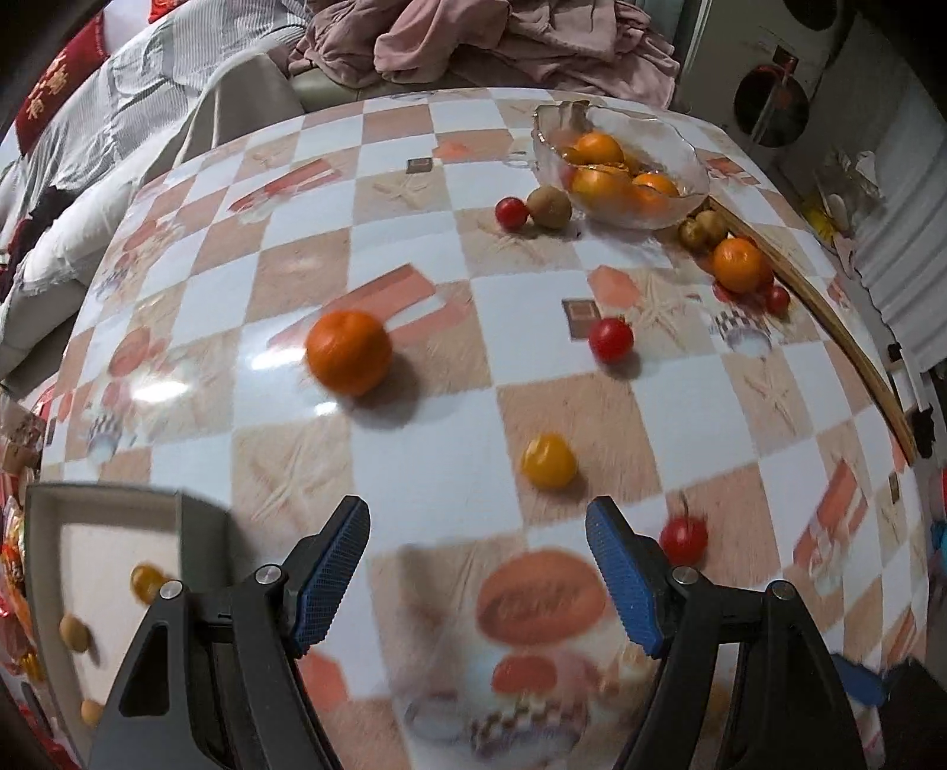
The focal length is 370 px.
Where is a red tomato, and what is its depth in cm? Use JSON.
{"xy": [683, 538], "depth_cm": 12.3}
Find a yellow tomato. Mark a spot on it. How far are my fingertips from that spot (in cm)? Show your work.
Where the fingertips would meet: pixel (476, 500), depth: about 13.1 cm
Yellow tomato: pixel (548, 461), depth: about 13.4 cm
Forward = object depth - fingertip depth = 13.4 - 13.1 = 0.3 cm
Right of the fingertips: about 2.7 cm
Down from the fingertips: about -1.4 cm
Straight-line distance = sqrt(forward^2 + right^2 + down^2) = sqrt(0.3^2 + 2.7^2 + (-1.4)^2) = 3.1 cm
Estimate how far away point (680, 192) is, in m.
0.202
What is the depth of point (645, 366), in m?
0.170
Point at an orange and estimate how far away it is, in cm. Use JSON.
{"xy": [350, 352], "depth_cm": 13.8}
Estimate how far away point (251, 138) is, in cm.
26.7
